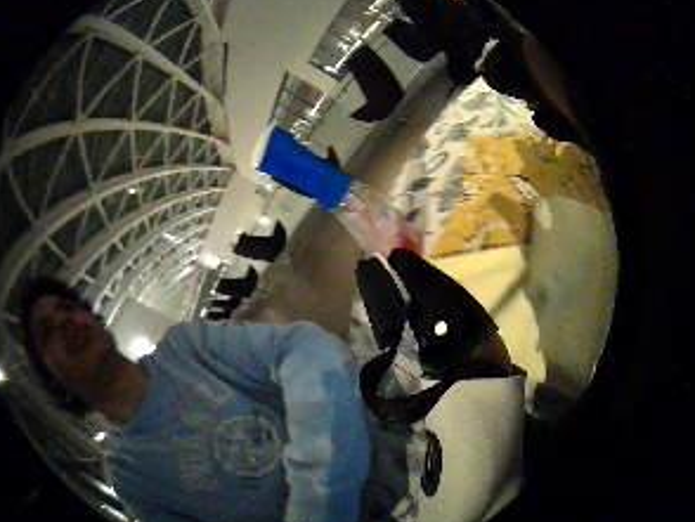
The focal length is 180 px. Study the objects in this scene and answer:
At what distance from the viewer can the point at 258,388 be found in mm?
262

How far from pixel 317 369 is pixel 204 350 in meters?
0.23

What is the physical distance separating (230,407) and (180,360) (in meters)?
0.14

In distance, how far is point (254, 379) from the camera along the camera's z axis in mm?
259

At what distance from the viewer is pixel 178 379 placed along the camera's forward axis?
8.45 inches

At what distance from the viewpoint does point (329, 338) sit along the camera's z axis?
27.6 cm

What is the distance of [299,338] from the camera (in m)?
0.27

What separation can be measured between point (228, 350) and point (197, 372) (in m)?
0.09

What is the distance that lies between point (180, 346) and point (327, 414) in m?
0.32

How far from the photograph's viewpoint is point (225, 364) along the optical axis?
25.5cm

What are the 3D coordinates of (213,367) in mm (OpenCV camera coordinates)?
(-238, 206, 252)

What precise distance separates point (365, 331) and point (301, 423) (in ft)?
0.54

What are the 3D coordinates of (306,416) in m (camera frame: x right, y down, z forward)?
(-0.042, 0.201, 0.185)

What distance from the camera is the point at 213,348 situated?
26.2cm

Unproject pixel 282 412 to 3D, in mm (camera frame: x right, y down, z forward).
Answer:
(-104, 284, 263)

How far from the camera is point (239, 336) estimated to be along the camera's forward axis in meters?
0.28

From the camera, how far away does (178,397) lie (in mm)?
191

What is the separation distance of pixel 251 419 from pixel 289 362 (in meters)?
0.15
